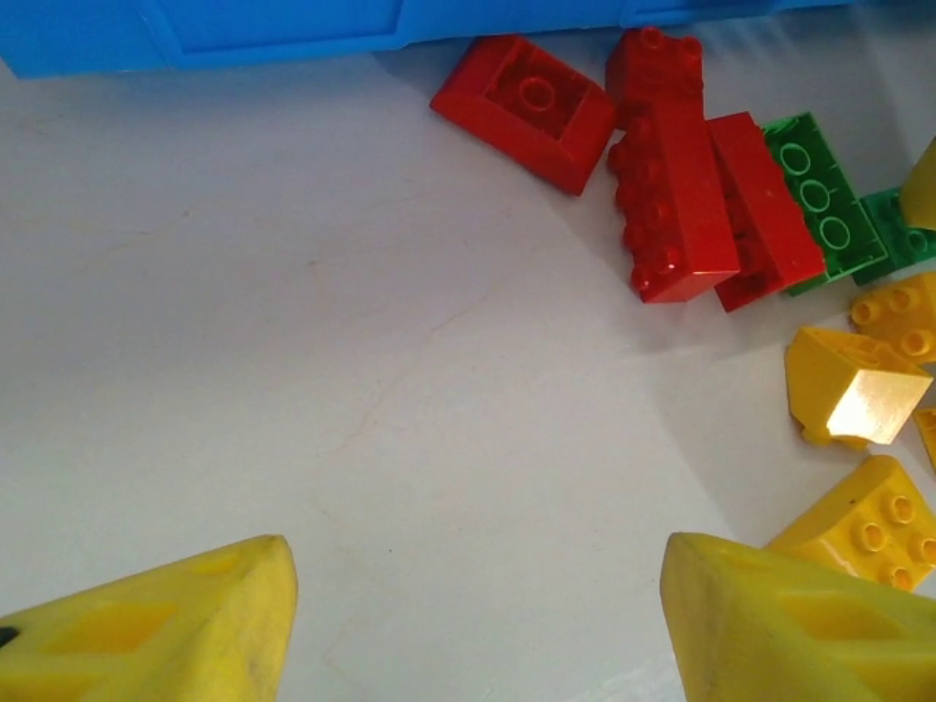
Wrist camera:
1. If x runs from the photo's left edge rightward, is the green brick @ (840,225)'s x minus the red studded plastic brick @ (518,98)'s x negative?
no
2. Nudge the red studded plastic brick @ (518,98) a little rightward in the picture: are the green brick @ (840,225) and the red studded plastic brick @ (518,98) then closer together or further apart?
closer together
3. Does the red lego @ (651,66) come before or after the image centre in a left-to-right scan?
after
